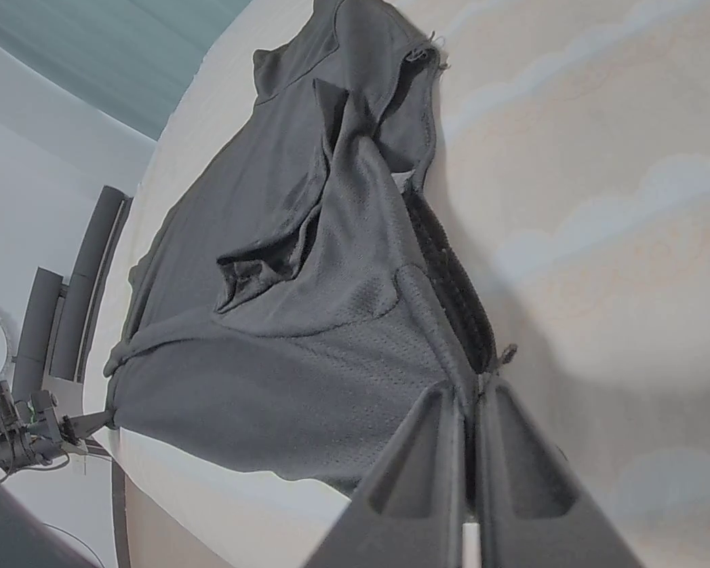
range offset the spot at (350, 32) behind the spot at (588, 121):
11.9 centimeters
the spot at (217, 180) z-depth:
36.9 centimeters
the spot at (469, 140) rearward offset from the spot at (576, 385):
5.1 centimeters
